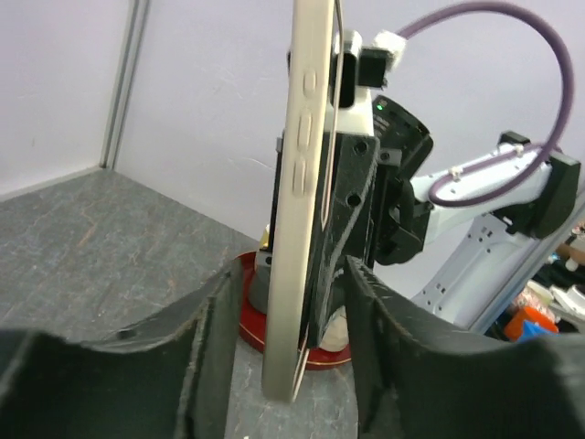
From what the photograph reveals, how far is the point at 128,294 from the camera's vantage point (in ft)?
1.854

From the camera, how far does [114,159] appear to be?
3.012 ft

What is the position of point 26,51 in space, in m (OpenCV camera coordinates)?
(-0.450, -0.280, 0.588)

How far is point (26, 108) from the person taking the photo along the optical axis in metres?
0.633

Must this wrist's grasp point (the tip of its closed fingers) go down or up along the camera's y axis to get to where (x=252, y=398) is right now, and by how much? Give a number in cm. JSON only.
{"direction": "down", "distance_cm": 22.8}

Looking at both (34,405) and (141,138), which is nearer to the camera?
(34,405)

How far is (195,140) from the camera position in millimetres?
861

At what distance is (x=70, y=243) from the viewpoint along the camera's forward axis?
607 millimetres

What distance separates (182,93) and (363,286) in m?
0.836

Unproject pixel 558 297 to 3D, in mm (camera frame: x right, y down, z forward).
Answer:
(970, 286, 1316)

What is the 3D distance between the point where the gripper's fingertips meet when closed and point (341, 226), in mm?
52

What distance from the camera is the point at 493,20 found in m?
0.667

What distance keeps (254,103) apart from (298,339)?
754 millimetres

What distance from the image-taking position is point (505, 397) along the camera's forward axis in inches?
1.56

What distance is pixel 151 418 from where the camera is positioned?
0.202 feet

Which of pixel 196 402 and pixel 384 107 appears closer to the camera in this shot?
pixel 196 402

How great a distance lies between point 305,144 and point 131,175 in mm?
930

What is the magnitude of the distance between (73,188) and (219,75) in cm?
39.6

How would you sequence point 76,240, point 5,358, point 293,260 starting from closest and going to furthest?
point 5,358 < point 293,260 < point 76,240

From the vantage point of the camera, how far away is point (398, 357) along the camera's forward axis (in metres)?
0.069

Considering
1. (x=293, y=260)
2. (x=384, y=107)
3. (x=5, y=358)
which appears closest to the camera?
(x=5, y=358)

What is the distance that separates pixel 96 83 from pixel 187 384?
0.873 metres

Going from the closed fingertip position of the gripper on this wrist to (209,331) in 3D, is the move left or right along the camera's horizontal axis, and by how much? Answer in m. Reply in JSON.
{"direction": "left", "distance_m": 0.021}

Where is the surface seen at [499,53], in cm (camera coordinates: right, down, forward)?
(39.0, -32.3, 68.4)

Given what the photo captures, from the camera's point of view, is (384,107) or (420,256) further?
(420,256)

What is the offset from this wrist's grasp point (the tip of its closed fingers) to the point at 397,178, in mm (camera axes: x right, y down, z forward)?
(88, -55, 163)

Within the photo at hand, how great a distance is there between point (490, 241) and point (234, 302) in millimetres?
457
